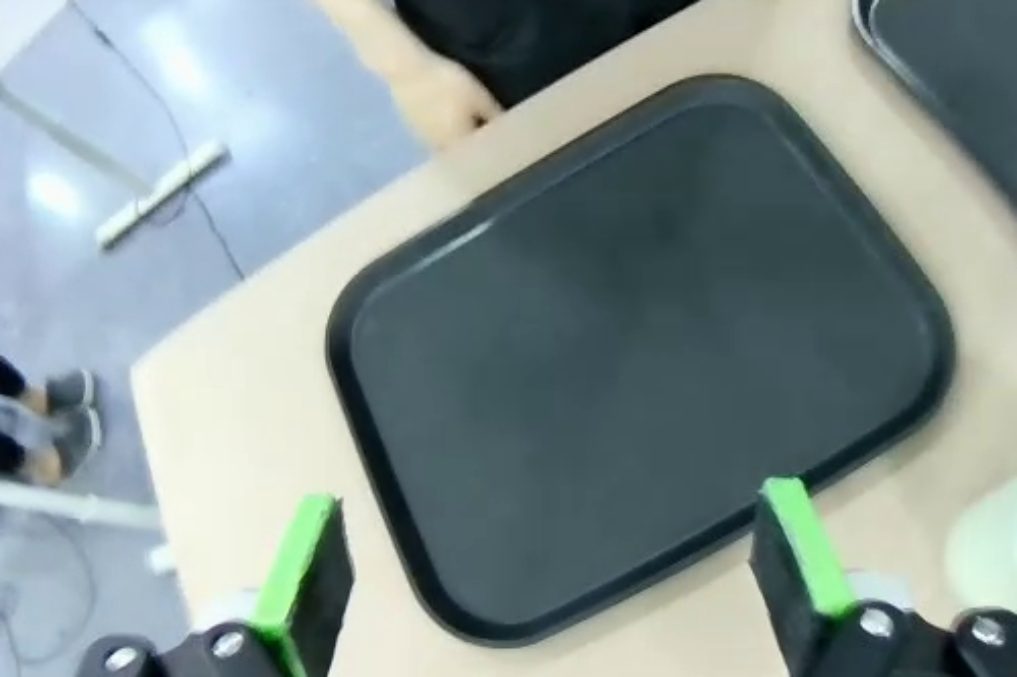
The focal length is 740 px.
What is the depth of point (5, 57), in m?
2.552
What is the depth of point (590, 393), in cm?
42.5
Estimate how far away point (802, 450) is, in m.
0.379
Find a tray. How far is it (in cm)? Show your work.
Pixel: (678, 316)
Endpoints: (378, 499), (875, 211)
Span in the image = sqrt((875 - 378)^2 + (499 - 211)^2) = 574 px
Real span ≈ 34.3 cm
Depth = focal length * real span / span in the image = 740 * 34.3 / 574 = 44.2 cm
